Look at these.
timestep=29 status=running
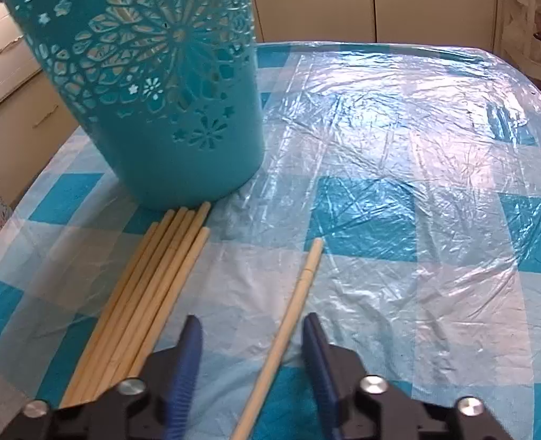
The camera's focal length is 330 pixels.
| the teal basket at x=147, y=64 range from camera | 12.0 cm. |
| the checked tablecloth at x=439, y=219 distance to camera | 15.4 cm. |
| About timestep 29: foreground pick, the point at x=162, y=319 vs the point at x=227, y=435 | The point at x=227, y=435. |
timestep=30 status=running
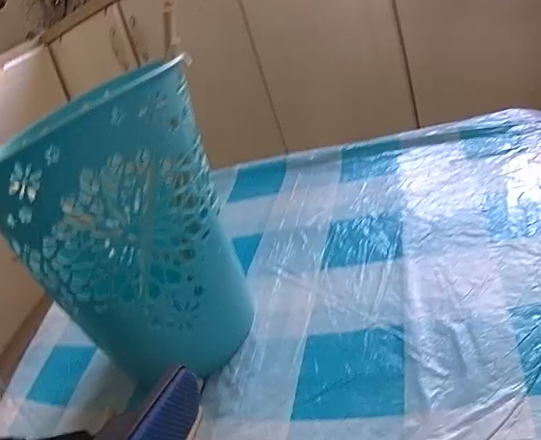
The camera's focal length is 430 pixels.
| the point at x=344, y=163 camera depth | 39.1 cm. |
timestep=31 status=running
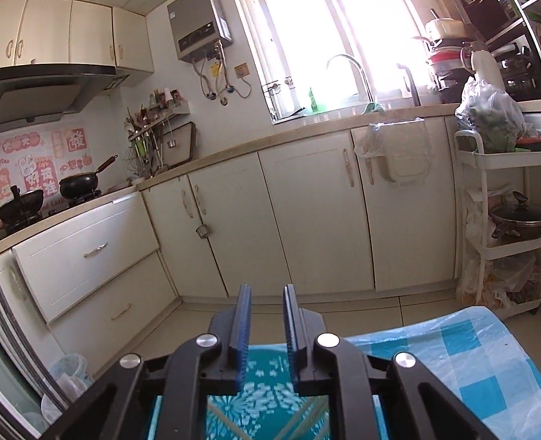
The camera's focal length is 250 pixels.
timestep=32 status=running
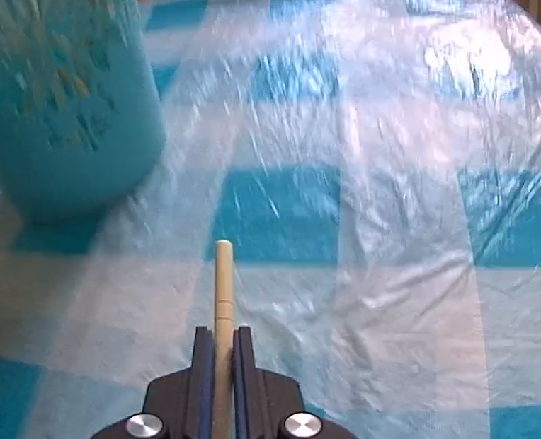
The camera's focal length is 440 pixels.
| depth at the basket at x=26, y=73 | 13.9 cm. |
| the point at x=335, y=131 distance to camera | 22.1 cm. |
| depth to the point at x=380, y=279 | 16.1 cm. |
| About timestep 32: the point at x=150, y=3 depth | 36.8 cm. |
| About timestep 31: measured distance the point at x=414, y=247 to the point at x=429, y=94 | 92.8 cm. |
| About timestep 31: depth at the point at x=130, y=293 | 108.5 cm. |
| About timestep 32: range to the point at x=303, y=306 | 15.8 cm. |
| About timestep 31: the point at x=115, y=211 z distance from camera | 104.9 cm. |
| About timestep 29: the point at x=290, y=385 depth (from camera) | 11.2 cm. |
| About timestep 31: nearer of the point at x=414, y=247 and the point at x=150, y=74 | The point at x=414, y=247. |
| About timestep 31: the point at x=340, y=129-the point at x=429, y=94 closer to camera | The point at x=340, y=129. |
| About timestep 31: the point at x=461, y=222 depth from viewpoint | 74.1 cm. |
